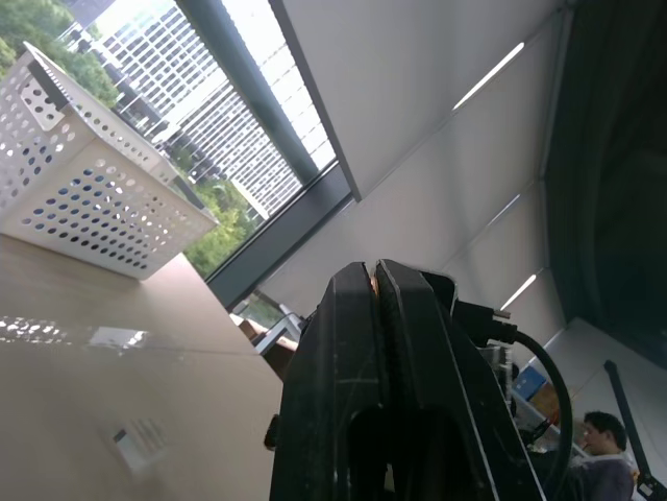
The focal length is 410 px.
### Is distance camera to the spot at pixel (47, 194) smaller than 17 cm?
No

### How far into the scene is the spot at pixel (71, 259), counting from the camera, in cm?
Approx. 46.9 cm

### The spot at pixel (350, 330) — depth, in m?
Approx. 0.068 m

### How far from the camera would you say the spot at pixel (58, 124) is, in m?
Approx. 0.392 m

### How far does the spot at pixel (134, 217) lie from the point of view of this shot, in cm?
Approx. 48.0 cm

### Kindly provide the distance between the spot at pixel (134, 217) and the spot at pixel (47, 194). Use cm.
Approx. 9.7 cm

